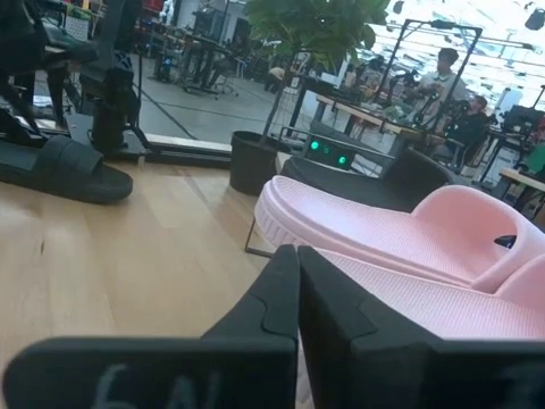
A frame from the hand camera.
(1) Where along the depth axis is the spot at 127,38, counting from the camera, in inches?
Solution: Roughly 22.7 in.
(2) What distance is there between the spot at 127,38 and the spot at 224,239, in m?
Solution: ~0.358 m
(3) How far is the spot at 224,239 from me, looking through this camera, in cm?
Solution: 53.1 cm.
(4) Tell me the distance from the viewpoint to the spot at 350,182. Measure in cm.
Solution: The depth is 32.7 cm.
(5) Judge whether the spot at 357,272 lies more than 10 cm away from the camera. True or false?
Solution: True.
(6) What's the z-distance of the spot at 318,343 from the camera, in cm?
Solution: Roughly 7.7 cm.
